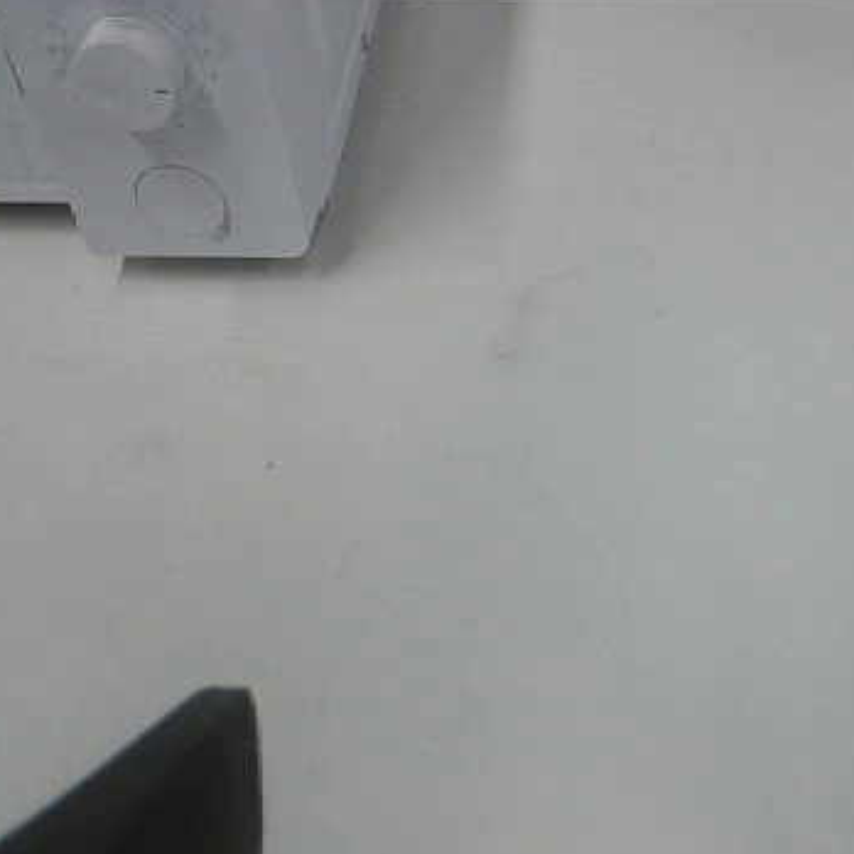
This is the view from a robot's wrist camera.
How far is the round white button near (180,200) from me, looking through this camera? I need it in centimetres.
About 49.4 cm.
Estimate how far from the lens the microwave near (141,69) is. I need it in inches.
It's 17.0 in away.
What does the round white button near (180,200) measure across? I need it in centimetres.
Somewhere near 3.5 cm.
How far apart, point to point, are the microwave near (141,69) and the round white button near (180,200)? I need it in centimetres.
7.0 cm or so.
